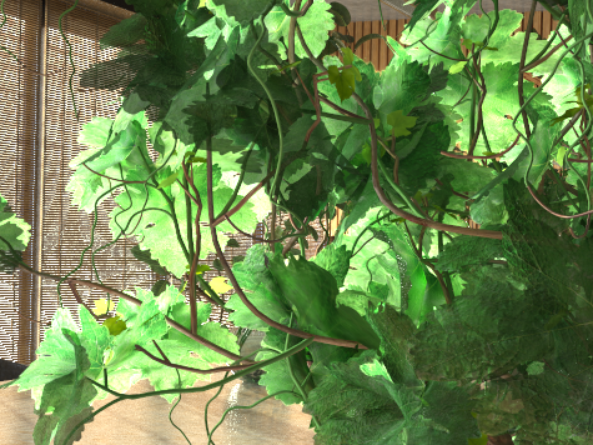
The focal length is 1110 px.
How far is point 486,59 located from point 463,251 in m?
0.32

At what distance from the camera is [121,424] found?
360cm

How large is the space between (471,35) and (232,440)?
2.56m

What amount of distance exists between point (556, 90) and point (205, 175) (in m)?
0.36

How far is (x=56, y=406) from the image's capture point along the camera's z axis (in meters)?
0.64

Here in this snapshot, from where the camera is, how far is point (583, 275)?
38 centimetres

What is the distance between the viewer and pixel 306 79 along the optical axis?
633 millimetres

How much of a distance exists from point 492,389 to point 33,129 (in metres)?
7.00

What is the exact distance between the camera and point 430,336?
1.27ft

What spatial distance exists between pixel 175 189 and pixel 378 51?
892 centimetres

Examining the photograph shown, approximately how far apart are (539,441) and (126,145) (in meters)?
0.52

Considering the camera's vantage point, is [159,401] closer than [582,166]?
No

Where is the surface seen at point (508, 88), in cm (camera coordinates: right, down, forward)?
(18, -11, 90)

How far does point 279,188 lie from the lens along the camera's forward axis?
60 cm

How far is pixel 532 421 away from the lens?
36cm

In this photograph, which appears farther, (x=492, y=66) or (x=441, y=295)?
(x=492, y=66)

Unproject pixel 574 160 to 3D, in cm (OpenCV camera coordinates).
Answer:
(11, -3, 45)

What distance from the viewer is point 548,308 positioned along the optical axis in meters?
0.38

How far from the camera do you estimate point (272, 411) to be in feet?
12.8

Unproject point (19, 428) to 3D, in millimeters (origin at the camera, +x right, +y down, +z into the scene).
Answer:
(-850, 635, 3511)

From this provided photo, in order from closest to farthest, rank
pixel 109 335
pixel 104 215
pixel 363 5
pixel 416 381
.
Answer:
pixel 416 381 → pixel 109 335 → pixel 104 215 → pixel 363 5

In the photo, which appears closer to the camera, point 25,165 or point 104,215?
point 25,165

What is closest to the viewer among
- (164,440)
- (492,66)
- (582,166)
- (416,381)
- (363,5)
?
(416,381)
